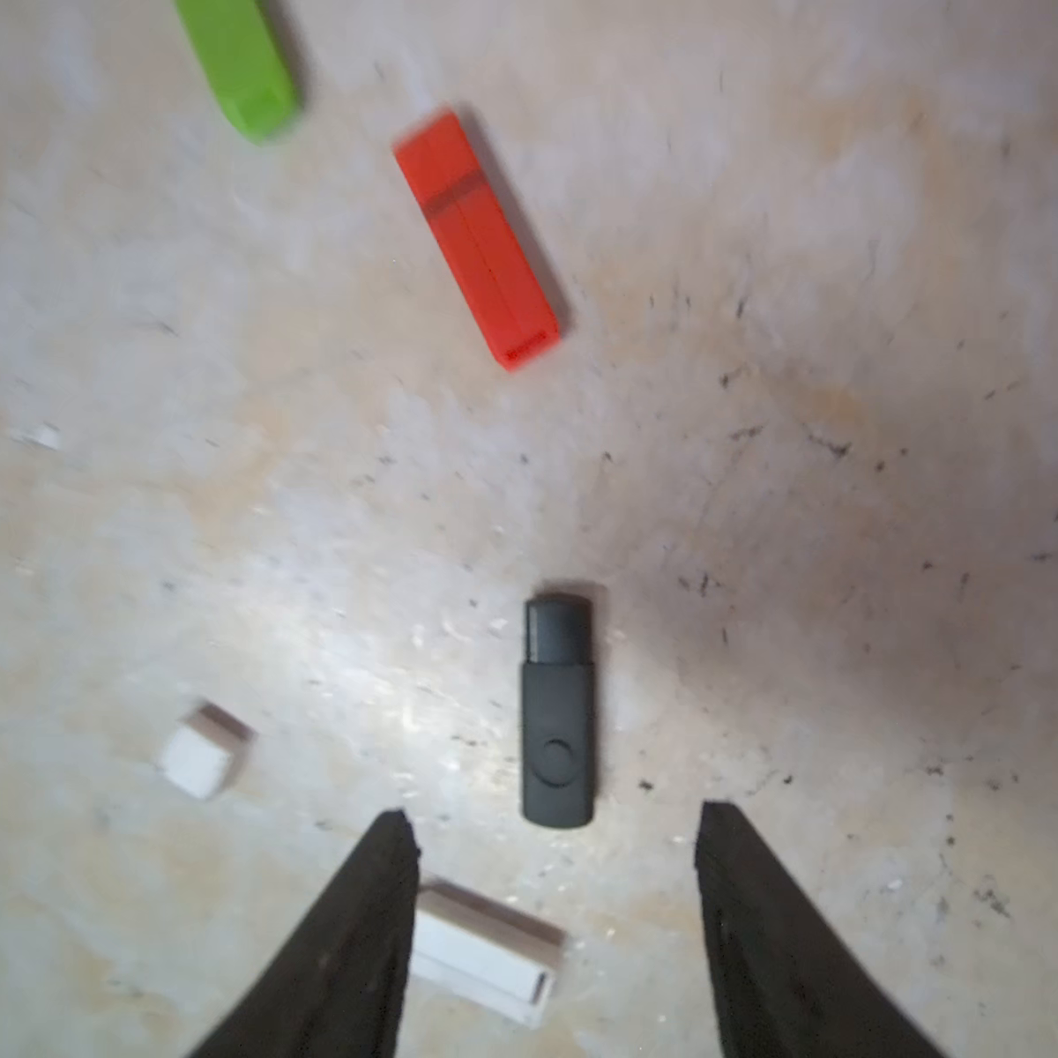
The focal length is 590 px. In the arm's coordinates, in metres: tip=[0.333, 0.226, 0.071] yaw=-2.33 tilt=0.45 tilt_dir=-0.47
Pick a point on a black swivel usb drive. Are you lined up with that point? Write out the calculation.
Black swivel usb drive: at (559, 711)
Spot straight below the gripper: (581, 733)
Error right in the picture ~ -0.006 m
Error up in the picture ~ 0.004 m
Picture right, in the arm's axes = (cos(yaw), sin(yaw)) = (cos(-2.33), sin(-2.33)) = (-0.688, -0.725)
Picture up, in the arm's axes = (-sin(yaw), cos(yaw)) = (0.725, -0.688)
Move = error right * picture right + error up * picture up = -0.006 * (-0.688, -0.725) + 0.004 * (0.725, -0.688) = (0.007, 0.002) m
Goal = tip + move = (0.333, 0.226) + (0.007, 0.002) = (0.340, 0.228) m
Distance to move = sqrt(0.007**2 + 0.002**2) = 0.007 m
Lined up (within 0.02 m)? 0.007 < 0.02, so yes
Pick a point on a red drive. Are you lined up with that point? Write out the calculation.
Red drive: at (475, 240)
Spot straight below the gripper: (581, 733)
Error right in the picture ~ -0.026 m
Error up in the picture ~ 0.110 m
Picture right, in the arm's axes = (cos(yaw), sin(yaw)) = (cos(-2.33), sin(-2.33)) = (-0.688, -0.725)
Picture up, in the arm's axes = (-sin(yaw), cos(yaw)) = (0.725, -0.688)
Move = error right * picture right + error up * picture up = -0.026 * (-0.688, -0.725) + 0.110 * (0.725, -0.688) = (0.098, -0.057) m
Goal = tip + move = (0.333, 0.226) + (0.098, -0.057) = (0.431, 0.169) m
Distance to move = sqrt(0.098**2 + (-0.057)**2) = 0.113 m
Lined up (within 0.02 m)? 0.113 >= 0.02, so no
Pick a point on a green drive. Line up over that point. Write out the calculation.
Green drive: at (237, 63)
Spot straight below the gripper: (581, 733)
Error right in the picture ~ -0.084 m
Error up in the picture ~ 0.151 m
Picture right, in the arm's axes = (cos(yaw), sin(yaw)) = (cos(-2.33), sin(-2.33)) = (-0.688, -0.725)
Picture up, in the arm's axes = (-sin(yaw), cos(yaw)) = (0.725, -0.688)
Move = error right * picture right + error up * picture up = -0.084 * (-0.688, -0.725) + 0.151 * (0.725, -0.688) = (0.167, -0.043) m
Goal = tip + move = (0.333, 0.226) + (0.167, -0.043) = (0.500, 0.183) m
Distance to move = sqrt(0.167**2 + (-0.043)**2) = 0.172 m
Lined up to begin with (within 0.02 m)? 0.172 >= 0.02, so no
